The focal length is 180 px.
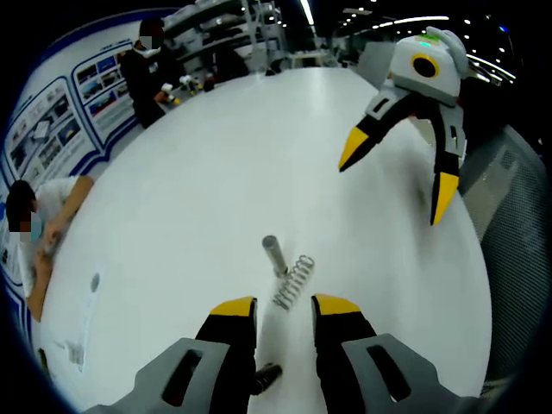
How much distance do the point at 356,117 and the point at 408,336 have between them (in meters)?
0.43

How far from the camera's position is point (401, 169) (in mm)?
236

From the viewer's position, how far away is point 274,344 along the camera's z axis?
128mm

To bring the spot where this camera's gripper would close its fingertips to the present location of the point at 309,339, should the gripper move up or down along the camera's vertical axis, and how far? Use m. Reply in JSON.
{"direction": "down", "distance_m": 0.051}

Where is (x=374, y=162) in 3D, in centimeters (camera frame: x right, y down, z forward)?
(14.8, -7.6, 25.4)

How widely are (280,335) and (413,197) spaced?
0.23 meters

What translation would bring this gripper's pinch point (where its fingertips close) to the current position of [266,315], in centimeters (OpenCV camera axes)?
(-1.6, 3.6, 3.1)

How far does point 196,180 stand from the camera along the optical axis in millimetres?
295

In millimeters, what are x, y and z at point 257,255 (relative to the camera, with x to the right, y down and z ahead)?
(-25, 47, 188)

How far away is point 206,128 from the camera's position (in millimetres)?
461

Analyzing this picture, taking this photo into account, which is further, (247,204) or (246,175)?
(246,175)

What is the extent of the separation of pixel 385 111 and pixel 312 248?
163 millimetres

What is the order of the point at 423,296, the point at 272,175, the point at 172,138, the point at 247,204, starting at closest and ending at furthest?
1. the point at 423,296
2. the point at 247,204
3. the point at 272,175
4. the point at 172,138

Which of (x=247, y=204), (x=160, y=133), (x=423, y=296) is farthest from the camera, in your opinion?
(x=160, y=133)

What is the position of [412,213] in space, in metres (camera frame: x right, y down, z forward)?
(0.164, 0.003, 0.186)

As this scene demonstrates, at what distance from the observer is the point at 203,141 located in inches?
15.77

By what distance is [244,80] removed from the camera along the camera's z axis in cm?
100.0

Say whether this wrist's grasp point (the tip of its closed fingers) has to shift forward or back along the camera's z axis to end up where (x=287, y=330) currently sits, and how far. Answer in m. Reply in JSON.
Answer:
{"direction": "forward", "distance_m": 0.019}

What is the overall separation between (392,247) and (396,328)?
8.4 cm

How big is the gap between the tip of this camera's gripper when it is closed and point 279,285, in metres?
0.05

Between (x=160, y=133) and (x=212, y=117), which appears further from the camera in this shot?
(x=160, y=133)

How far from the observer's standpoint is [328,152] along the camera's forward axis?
0.938 feet

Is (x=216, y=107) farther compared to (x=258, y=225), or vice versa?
(x=216, y=107)

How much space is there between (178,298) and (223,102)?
75.0 cm

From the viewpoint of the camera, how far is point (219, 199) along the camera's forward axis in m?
0.25

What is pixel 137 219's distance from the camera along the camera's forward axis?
10.32 inches

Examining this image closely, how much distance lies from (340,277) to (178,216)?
0.769ft
